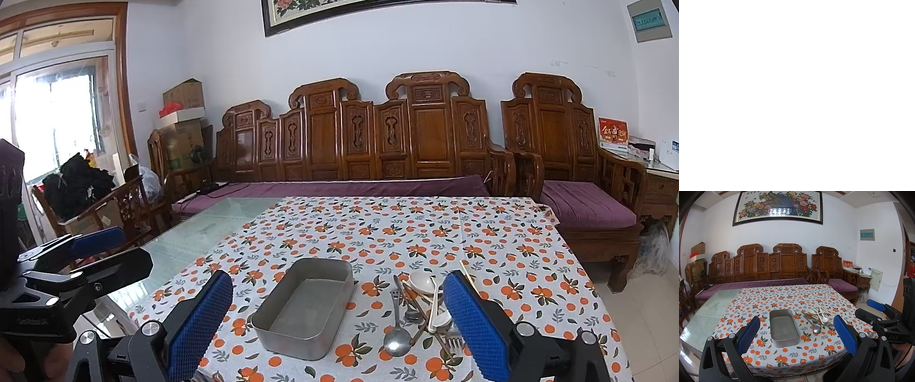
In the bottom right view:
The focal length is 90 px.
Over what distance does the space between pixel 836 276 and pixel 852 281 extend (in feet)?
1.278

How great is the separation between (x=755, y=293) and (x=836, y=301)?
72.7 centimetres

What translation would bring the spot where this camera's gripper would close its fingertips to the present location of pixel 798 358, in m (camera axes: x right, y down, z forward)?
(0.008, 0.227, 0.152)

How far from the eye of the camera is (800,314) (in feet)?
1.788

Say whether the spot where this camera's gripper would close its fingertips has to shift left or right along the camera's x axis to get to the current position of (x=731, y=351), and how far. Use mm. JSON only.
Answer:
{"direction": "left", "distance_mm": 54}

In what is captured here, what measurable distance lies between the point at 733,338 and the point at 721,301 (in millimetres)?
819

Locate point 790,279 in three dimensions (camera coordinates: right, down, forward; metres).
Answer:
(-0.119, -0.200, 1.549)

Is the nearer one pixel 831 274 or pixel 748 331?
pixel 748 331

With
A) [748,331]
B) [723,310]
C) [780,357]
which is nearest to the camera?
[748,331]

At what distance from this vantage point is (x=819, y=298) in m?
0.750

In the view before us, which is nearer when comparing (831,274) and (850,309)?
(850,309)

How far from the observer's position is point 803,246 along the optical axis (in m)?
1.567

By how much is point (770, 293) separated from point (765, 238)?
1188 millimetres

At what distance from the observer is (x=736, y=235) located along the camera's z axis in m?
1.200

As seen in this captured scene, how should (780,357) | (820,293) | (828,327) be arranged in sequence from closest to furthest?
(780,357)
(828,327)
(820,293)

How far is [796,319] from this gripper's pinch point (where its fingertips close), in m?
0.392

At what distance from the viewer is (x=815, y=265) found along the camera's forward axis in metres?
1.665

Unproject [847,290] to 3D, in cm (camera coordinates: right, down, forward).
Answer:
(77.5, -1.1, 122.4)

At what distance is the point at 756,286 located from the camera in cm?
124.1

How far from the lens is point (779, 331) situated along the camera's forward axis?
1.351 ft

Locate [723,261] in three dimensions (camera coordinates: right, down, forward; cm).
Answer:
(-144.5, -57.9, 127.4)

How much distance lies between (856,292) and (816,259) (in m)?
0.956

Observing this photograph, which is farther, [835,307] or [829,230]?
[829,230]

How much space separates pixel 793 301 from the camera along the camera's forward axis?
690mm

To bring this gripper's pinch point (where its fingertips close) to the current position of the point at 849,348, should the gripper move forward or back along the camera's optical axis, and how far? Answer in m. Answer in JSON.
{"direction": "back", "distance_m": 0.065}

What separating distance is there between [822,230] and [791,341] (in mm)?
1918

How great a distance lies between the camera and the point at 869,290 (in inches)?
61.23
